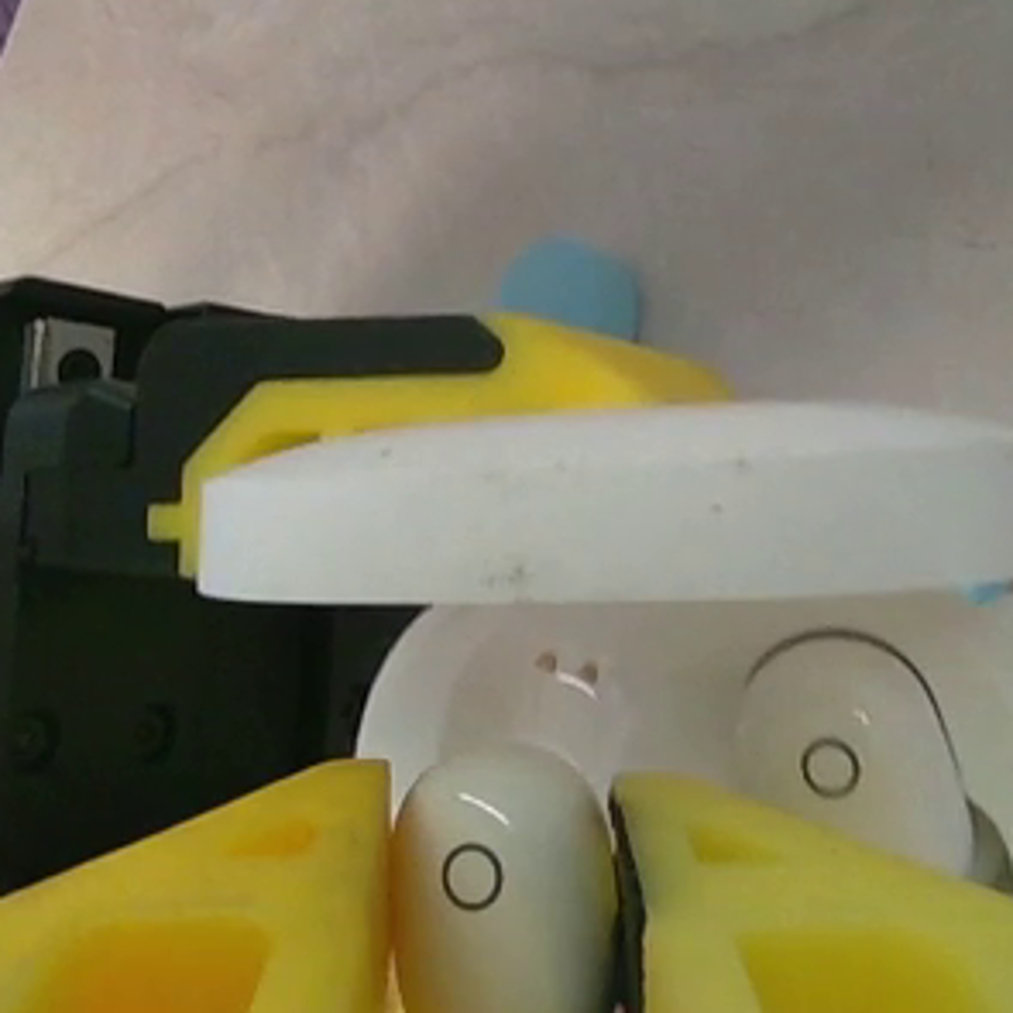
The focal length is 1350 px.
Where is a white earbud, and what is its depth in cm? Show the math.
Position in the image: (839, 729)
Edge pixels: (747, 697), (957, 773)
Apparent size = √((957 - 747)² + (773 - 697)²) = 223 px
Actual size ≈ 1.5 cm
Distance = focal length · actual size / apparent size = 1350 · 1.5 / 223 = 9.1 cm
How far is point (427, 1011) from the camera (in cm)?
8.1
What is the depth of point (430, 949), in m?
0.080
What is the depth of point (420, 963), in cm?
8.0
